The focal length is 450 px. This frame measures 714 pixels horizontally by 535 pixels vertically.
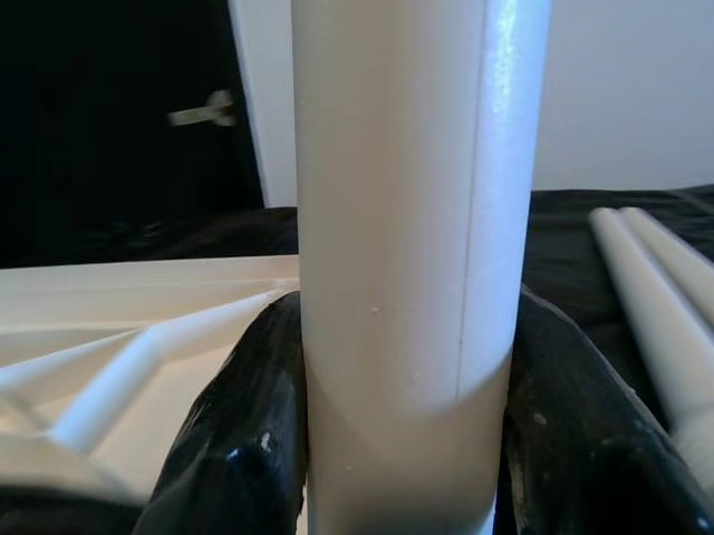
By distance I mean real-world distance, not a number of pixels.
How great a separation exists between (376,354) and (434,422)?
13 millimetres

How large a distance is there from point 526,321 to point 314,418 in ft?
0.122

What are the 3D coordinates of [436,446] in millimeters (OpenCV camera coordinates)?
(12, 27, 66)

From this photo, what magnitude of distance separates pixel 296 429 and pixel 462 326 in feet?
0.094

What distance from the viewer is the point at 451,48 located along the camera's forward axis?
0.181 ft

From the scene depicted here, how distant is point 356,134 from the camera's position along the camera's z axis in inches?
2.30

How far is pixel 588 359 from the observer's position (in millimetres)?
63

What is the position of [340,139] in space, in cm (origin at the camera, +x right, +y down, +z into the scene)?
(-0.2, -1.6, 6.0)

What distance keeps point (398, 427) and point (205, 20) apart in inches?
34.73

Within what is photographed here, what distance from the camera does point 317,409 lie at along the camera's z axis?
0.071 meters

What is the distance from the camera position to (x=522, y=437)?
0.063m

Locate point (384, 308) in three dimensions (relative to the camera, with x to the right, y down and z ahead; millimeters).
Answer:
(4, 6, 61)

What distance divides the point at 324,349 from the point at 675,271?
36.7cm

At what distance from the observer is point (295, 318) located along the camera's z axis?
0.077 m

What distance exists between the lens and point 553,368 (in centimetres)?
6.2

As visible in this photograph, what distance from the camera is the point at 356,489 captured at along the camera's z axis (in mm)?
70

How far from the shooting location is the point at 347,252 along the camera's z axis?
0.062 m

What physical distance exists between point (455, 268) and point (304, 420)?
0.113ft
